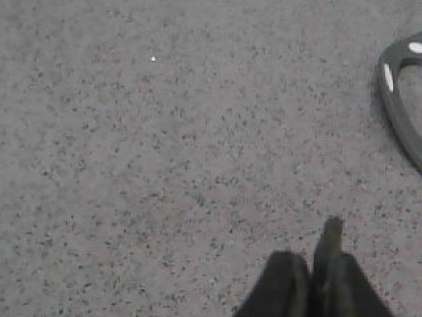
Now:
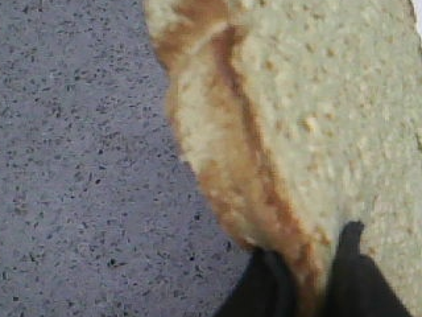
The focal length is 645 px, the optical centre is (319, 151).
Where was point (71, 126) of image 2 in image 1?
[208, 215]
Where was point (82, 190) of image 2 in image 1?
[213, 260]
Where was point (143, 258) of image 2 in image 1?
hidden
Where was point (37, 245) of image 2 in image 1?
[176, 294]
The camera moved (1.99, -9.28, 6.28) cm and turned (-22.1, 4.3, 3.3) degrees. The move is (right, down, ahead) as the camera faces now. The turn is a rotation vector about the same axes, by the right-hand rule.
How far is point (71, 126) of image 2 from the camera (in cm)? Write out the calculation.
In image 1: (208, 215)
Lens distortion: small
With the camera's turn undone = (208, 215) rotated by (22.1, -4.3, -3.3) degrees = (149, -32)
Shift in y = -32 - 126 = -158 px
Pixels from centre = -32 - 151 = -183 px
Depth = (focal length · move down - pixels from centre · move ahead) / shift = (645 · (-9.28) - (-183) · 6.28) / (-158) = (-5985.6 - (-1149.24)) / (-158) = -4836.36 / (-158) = 30.6 cm
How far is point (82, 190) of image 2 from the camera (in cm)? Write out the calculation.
In image 1: (213, 260)
Lens distortion: small
With the camera's turn undone = (213, 260) rotated by (22.1, -4.3, -3.3) degrees = (160, 15)
Shift in y = 15 - 190 = -175 px
Pixels from centre = 15 - 151 = -136 px
Depth = (focal length · move down - pixels from centre · move ahead) / shift = (645 · (-9.28) - (-136) · 6.28) / (-175) = (-5985.6 - (-854.08)) / (-175) = -5131.52 / (-175) = 29.3 cm
